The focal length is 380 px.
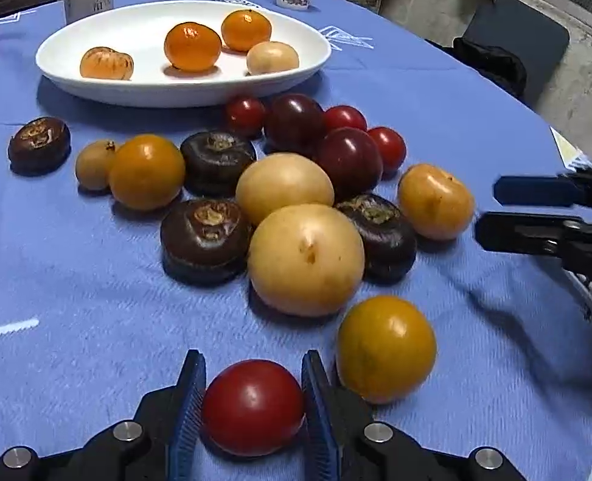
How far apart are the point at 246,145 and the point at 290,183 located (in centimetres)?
4.8

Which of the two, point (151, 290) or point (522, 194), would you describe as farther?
point (522, 194)

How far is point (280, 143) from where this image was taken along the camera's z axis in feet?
0.716

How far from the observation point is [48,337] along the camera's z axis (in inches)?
4.80

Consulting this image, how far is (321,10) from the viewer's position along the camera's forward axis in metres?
0.551

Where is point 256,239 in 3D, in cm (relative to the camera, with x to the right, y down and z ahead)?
(-1.5, 0.0, 14.0)

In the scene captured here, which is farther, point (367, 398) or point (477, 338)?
point (477, 338)

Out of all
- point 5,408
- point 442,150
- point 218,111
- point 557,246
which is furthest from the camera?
point 442,150

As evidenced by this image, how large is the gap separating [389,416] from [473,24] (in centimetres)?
161.9

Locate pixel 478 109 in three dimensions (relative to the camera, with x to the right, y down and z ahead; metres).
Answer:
(0.205, -0.147, 0.363)

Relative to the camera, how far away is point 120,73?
226 mm

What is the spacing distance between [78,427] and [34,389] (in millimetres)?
24

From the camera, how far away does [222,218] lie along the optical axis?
0.503 ft

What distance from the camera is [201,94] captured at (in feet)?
0.699

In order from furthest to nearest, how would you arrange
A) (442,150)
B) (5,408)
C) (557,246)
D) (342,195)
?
(442,150) > (342,195) > (557,246) > (5,408)

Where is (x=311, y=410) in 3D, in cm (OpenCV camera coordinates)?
(0.5, 4.7, 9.8)

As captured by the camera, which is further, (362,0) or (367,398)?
(362,0)

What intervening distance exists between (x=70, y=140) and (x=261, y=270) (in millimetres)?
159

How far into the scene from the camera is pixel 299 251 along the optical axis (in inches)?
5.14

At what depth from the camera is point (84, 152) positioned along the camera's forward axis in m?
0.169

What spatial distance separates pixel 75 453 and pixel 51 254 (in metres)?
0.113

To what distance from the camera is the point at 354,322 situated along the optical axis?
122 mm

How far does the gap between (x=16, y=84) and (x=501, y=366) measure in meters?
0.429
